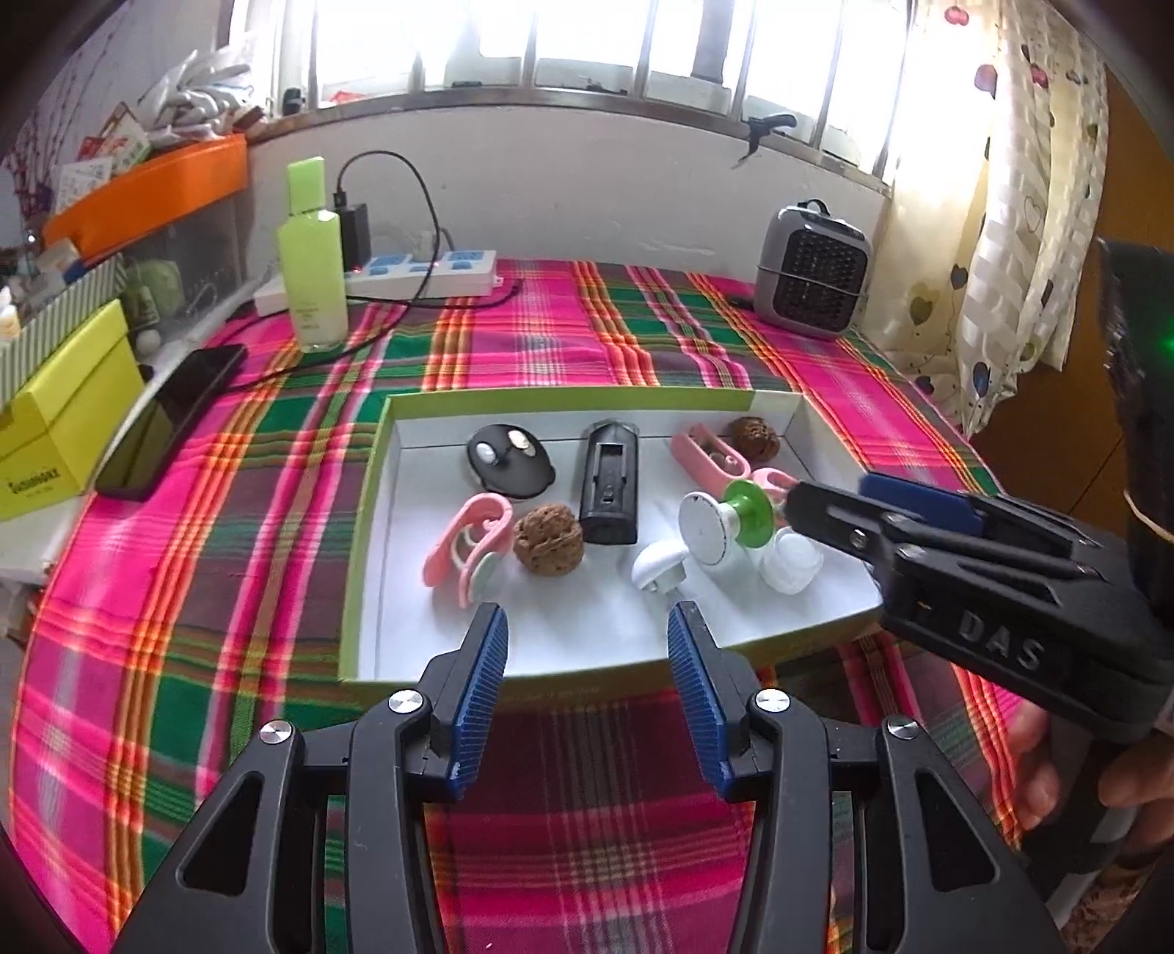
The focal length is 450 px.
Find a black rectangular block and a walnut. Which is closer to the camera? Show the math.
Black rectangular block: pixel (608, 485), depth ~ 19.9 cm
Walnut: pixel (548, 541), depth ~ 16.8 cm
Compare the depths: 16.8 < 19.9
Closer: walnut
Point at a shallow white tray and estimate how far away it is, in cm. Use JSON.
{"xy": [588, 646], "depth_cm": 16.6}
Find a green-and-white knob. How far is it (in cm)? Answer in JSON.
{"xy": [722, 514], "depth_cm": 17.9}
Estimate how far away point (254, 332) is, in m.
0.321
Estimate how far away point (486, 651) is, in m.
0.099
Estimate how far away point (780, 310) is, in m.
0.395
